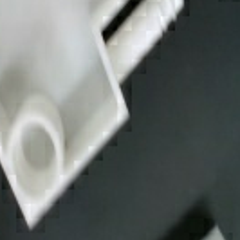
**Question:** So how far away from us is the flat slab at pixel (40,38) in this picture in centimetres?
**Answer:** 17.6

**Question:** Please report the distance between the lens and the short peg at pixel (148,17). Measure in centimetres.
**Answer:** 17.0

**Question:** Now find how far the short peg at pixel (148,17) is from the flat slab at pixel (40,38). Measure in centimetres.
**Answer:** 6.7

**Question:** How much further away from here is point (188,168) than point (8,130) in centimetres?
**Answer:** 3.5

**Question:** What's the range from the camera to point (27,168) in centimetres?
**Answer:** 17.9

